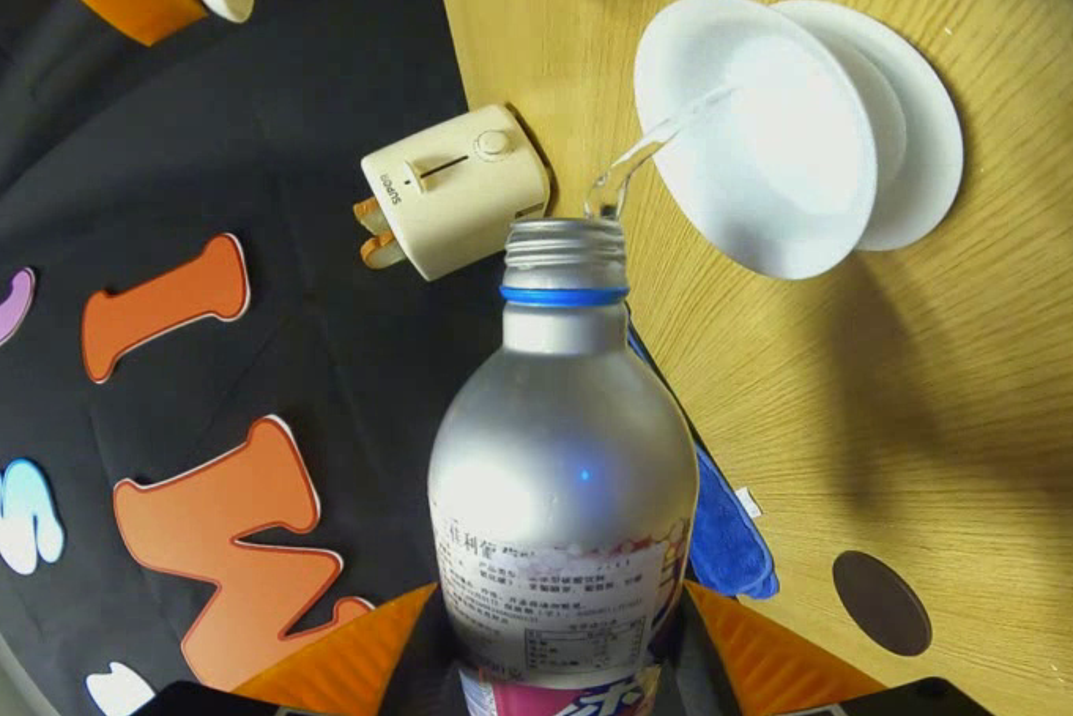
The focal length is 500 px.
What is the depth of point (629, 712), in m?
0.10
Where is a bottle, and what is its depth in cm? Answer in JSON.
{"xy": [564, 447], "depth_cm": 8.6}
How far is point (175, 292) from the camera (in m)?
0.47
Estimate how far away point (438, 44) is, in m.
0.49
